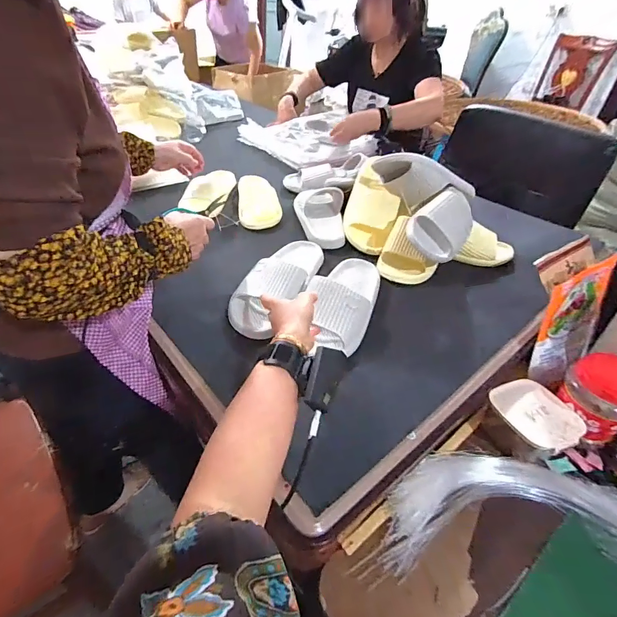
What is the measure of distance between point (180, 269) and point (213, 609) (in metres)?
0.430

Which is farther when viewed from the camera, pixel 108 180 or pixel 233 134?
pixel 233 134

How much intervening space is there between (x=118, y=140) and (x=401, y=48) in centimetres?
124.4

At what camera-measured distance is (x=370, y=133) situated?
48.05 inches

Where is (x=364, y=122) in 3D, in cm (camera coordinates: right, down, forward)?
(16.9, -58.1, 119.5)

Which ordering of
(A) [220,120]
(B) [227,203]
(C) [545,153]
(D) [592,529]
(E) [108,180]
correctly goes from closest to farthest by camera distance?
(E) [108,180]
(D) [592,529]
(B) [227,203]
(C) [545,153]
(A) [220,120]

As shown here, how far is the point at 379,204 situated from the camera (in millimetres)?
849

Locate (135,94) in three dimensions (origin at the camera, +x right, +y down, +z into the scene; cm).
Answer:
(-59.0, -73.3, 123.2)

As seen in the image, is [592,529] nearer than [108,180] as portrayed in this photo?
No

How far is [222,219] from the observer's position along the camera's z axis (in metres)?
0.892

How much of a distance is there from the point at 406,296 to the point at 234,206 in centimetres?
46.9

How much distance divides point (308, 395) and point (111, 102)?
4.391 feet

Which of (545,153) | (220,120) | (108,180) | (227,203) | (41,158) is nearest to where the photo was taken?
(41,158)

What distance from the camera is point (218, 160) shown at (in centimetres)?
128.7

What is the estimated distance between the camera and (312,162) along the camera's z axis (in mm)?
1145

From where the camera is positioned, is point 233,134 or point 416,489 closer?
point 416,489

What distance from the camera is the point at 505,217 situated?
1.179 meters

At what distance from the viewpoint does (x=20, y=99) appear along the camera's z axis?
299 millimetres

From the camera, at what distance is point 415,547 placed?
528 mm

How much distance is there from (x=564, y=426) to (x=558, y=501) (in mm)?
105

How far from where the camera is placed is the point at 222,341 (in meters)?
0.587

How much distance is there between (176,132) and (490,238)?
1.054 metres

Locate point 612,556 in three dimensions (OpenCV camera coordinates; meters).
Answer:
(0.380, 0.311, 0.544)
